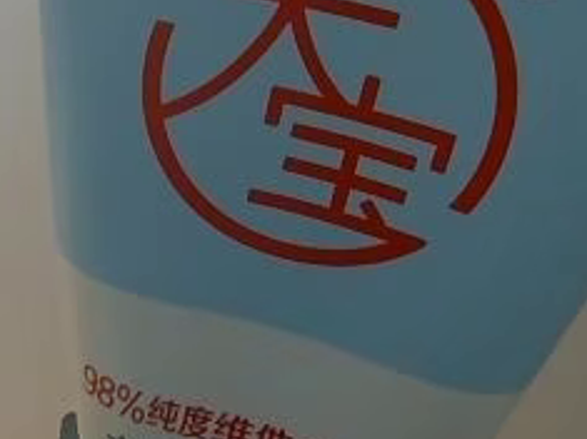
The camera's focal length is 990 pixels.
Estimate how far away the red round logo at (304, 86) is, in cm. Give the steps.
Real span ≈ 3.6 cm
Endpoints: (143, 86), (515, 86)
Span in the image = 515 - 143 = 372 px
Depth = focal length × real span / span in the image = 990 × 3.6 / 372 = 9.6 cm
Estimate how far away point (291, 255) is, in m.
0.105
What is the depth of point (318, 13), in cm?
9.0
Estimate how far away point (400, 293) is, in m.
0.105
